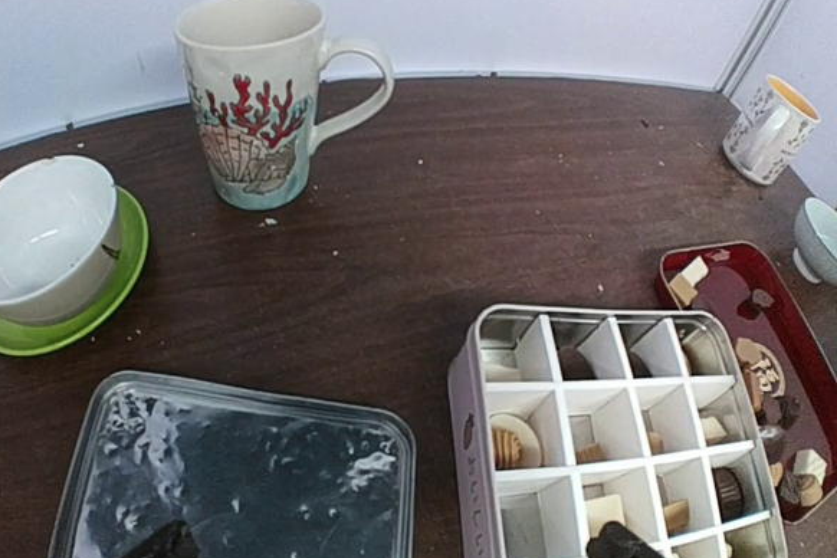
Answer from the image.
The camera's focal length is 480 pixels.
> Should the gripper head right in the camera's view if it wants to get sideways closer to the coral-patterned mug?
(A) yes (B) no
(B)
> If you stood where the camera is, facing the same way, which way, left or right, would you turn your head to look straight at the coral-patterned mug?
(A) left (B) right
(A)
